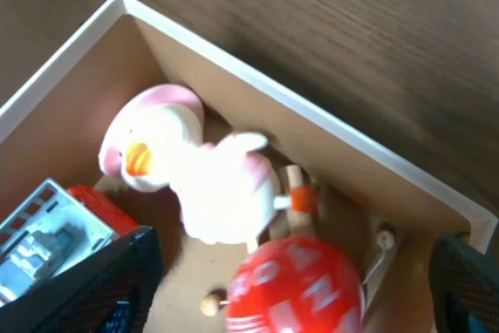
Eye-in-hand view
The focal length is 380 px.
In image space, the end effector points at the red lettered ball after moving down.
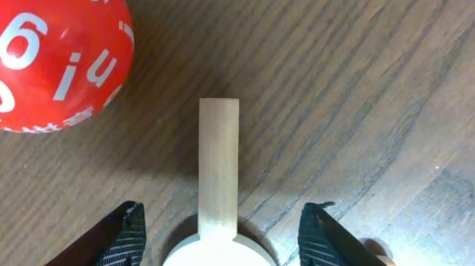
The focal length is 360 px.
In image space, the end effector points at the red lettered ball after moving up.
